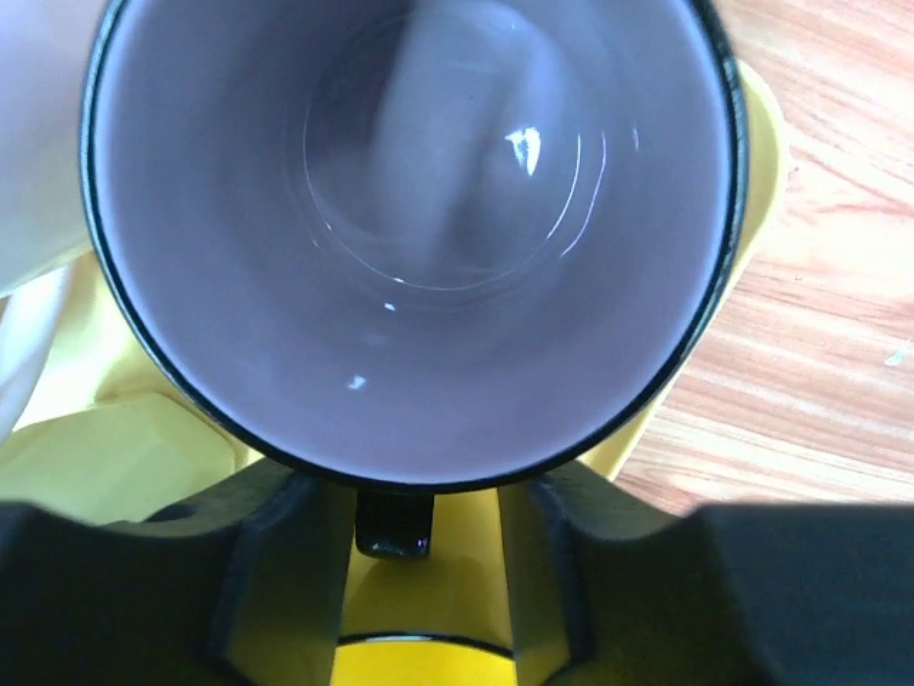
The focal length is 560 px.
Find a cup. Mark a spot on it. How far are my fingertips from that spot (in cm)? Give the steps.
Where the fingertips would meet: at (428, 412), depth ≈ 14.9 cm
Cup: at (404, 363), depth ≈ 10.6 cm
Forward = object depth − fingertip depth = 10.6 − 14.9 = -4.3 cm
Right of the fingertips ≈ -0.3 cm
Down from the fingertips ≈ -1.5 cm
Straight-line distance = √(forward² + right² + down²) = √((-4.3)² + (-0.3)² + (-1.5)²) = 4.6 cm
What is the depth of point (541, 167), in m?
0.136
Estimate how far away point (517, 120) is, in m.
0.135
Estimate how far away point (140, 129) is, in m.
0.074
